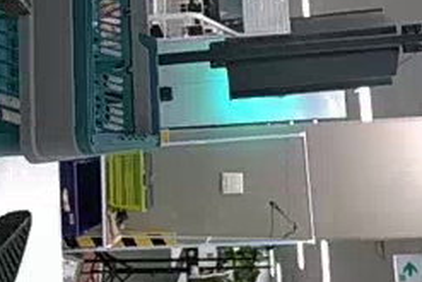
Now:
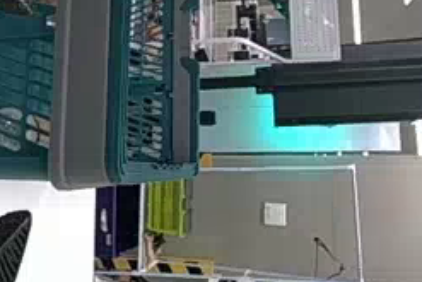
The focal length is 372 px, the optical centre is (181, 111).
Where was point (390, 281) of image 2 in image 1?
[338, 235]
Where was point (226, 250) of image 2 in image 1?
[187, 220]
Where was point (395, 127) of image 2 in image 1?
[340, 95]
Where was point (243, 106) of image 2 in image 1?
[198, 81]
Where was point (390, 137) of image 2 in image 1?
[336, 105]
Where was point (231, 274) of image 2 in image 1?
[193, 242]
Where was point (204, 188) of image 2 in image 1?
[163, 164]
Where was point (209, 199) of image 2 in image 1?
[169, 172]
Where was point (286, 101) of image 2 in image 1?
[239, 74]
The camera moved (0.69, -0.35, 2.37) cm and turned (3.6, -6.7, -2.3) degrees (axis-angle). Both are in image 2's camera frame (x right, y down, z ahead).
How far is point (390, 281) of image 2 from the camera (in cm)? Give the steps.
Match in image 1: (338, 235)
Lens distortion: small
With the camera's turn undone = (338, 235) rotated by (-3.6, 6.7, 2.3) degrees = (391, 278)
Parallax in y = 278 − 281 = -3 px, too small to triangulate
Depth ≈ 195.7 cm
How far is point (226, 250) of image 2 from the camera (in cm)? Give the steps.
Match in image 1: (187, 220)
Lens distortion: small
With the camera's turn undone = (187, 220) rotated by (-3.6, 6.7, 2.3) degrees = (226, 248)
Parallax in y = 248 − 250 = -2 px, too small to triangulate
Depth ≈ 218.3 cm
